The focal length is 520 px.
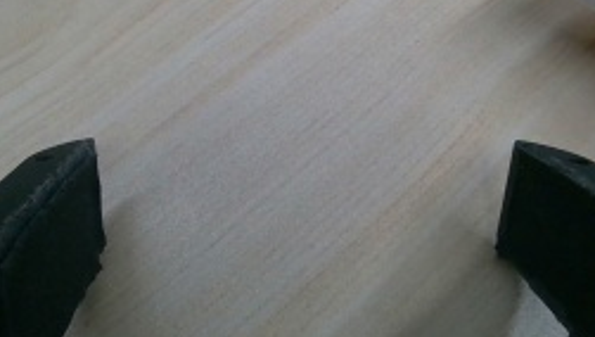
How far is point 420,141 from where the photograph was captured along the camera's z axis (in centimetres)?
12.0

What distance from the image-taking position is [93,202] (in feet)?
0.284

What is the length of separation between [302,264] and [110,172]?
47 mm

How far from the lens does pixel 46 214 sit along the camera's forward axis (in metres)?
0.070

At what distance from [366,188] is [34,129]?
0.253ft

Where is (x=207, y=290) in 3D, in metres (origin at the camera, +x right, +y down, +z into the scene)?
(-0.018, 0.024, 0.103)

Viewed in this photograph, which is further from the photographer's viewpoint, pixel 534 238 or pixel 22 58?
pixel 22 58

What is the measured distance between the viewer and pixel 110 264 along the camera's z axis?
10.3cm

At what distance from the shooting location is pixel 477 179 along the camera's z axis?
0.117 metres

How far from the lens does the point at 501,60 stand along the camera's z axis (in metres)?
0.131

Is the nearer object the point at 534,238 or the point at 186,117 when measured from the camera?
the point at 534,238

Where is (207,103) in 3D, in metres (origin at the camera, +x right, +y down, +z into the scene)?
(-0.022, -0.016, 0.120)

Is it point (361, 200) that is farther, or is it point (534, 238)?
point (361, 200)

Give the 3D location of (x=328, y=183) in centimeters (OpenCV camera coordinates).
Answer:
(0.6, 0.3, 11.4)

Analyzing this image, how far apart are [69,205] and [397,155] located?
0.233ft

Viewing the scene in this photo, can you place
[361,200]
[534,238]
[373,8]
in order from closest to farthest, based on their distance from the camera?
[534,238] → [361,200] → [373,8]

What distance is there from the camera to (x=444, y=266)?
4.28 inches

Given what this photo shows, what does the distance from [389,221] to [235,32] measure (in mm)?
61

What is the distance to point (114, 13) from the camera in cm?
13.0

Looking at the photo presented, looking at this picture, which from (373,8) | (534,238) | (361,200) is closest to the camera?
(534,238)

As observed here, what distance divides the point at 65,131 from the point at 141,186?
0.023 m

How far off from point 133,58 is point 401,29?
0.225 feet

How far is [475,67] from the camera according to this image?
0.130 meters
